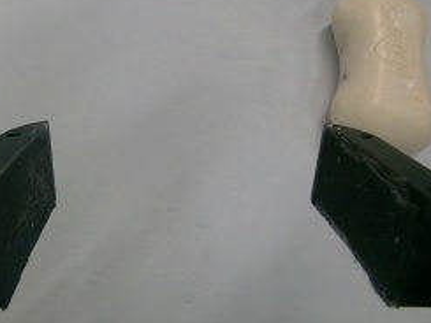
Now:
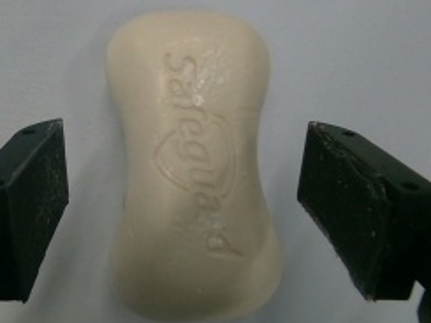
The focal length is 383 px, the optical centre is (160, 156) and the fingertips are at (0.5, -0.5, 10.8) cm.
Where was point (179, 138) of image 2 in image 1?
[389, 42]
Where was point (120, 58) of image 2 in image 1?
[349, 6]
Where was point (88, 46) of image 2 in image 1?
[310, 12]
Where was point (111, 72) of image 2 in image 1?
[342, 11]
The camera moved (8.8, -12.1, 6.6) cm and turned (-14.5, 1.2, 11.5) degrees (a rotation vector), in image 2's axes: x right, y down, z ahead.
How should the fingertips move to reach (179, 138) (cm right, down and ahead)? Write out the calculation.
Same point in image 1: (389, 42)
Lens distortion: small
Corrected for the turn = (389, 42) rotated by (14.5, -1.2, -11.5) degrees = (367, -123)
Disparity in y = -123 - 138 = -261 px
Pixels from centre = -123 - 156 = -279 px
Depth = (focal length × move down - pixels from centre × move ahead) / disparity = (383 × (-12.1) - (-279) × 6.6) / (-261) = (-4634.3 - (-1841.4)) / (-261) = -2792.9 / (-261) = 10.7 cm
Right of the camera = (x - centre x) × depth / focal length = (179 - 160) × 10.7 / 383 = 0.5 cm
Down from the camera = (y - centre y) × depth / focal length = (138 - 156) × 10.7 / 383 = -0.5 cm
From the fingertips = (right, down, depth) - fingertips = (0.5, -0.5, 10.7) - (0.5, -0.5, 10.8) = (0.0, 0.0, -0.1) cm
Is that point where the fingertips would close? yes
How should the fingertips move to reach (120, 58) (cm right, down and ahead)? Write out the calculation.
Same point in image 1: (349, 6)
Lens distortion: small
Corrected for the turn = (349, 6) rotated by (14.5, -1.2, -11.5) degrees = (320, -160)
Disparity in y = -160 - 58 = -218 px
Pixels from centre = -160 - 156 = -316 px
Depth = (focal length × move down - pixels from centre × move ahead) / disparity = (383 × (-12.1) - (-316) × 6.6) / (-218) = (-4634.3 - (-2085.6)) / (-218) = -2548.7 / (-218) = 11.7 cm
Right of the camera = (x - centre x) × depth / focal length = (120 - 160) × 11.7 / 383 = -1.2 cm
Down from the camera = (y - centre y) × depth / focal length = (58 - 156) × 11.7 / 383 = -3.0 cm
From the fingertips = (right, down, depth) - fingertips = (-1.2, -3.0, 11.7) - (0.5, -0.5, 10.8) = (-1.7, -2.5, 0.9) cm
Is that point where the fingertips would close? no
